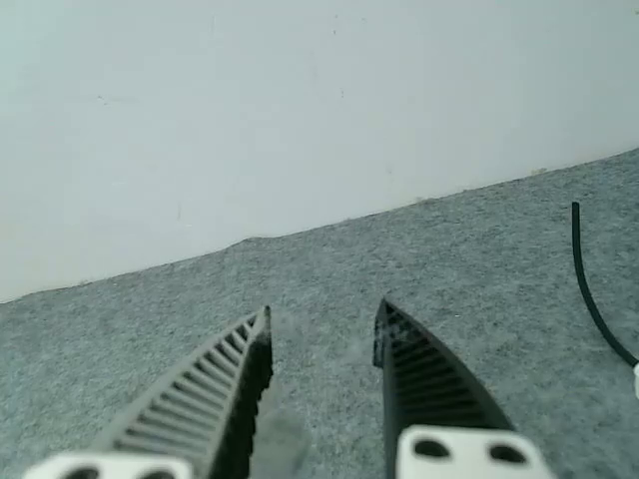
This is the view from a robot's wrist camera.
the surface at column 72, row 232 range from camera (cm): 47
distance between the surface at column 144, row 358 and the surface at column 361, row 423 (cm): 19
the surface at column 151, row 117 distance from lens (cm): 42
